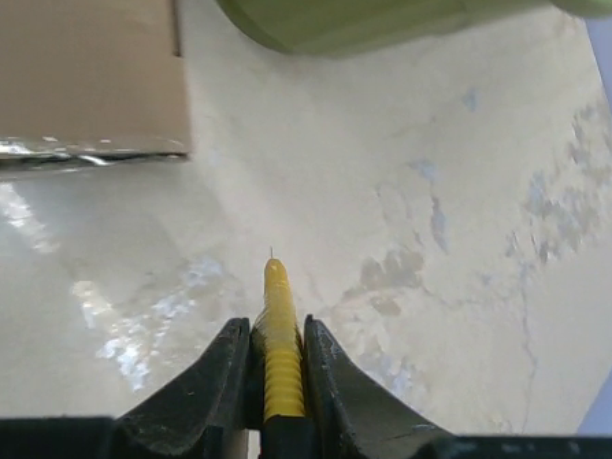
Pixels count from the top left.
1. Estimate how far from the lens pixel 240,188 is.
Its depth is about 28.6 centimeters.
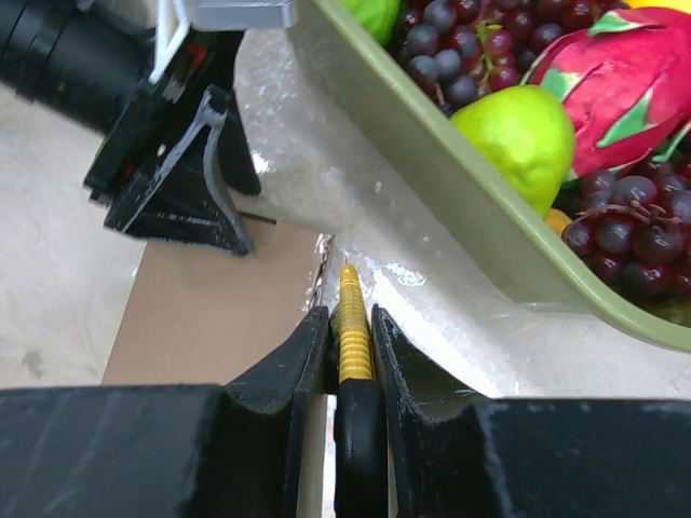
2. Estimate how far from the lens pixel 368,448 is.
Its depth is about 8.2 centimeters.
